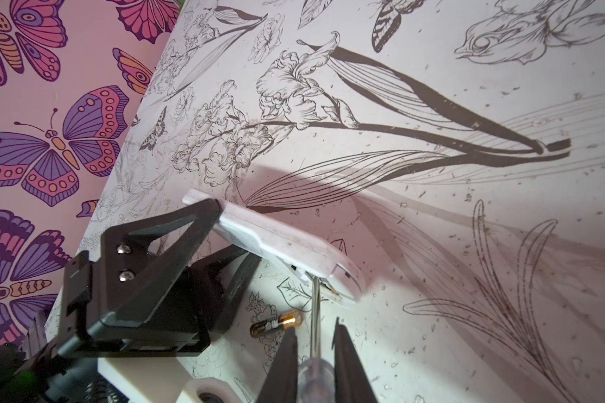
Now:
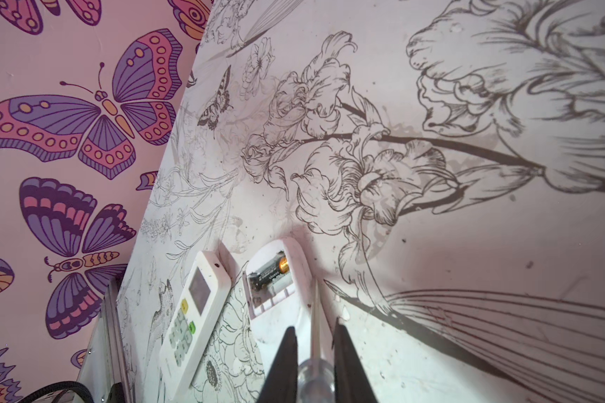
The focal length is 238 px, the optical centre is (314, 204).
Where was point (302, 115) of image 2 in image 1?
[209, 126]
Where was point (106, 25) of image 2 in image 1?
[63, 81]
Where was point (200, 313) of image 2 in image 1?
hidden
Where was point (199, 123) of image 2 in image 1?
[141, 148]
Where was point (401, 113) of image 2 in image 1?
[253, 114]
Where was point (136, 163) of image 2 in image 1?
[78, 192]
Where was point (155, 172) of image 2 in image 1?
[97, 200]
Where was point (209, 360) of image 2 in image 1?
hidden
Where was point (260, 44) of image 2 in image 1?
[186, 91]
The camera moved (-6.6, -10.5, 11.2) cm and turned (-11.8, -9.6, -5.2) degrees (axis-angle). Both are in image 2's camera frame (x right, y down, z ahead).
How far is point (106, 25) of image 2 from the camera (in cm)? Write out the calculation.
In image 1: (63, 81)
Lens distortion: small, but non-square pixels can throw off triangulation
Depth by eye ≈ 35.8 cm
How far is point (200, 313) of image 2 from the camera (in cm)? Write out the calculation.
In image 1: hidden, so can't triangulate
Depth by eye ≈ 21.8 cm
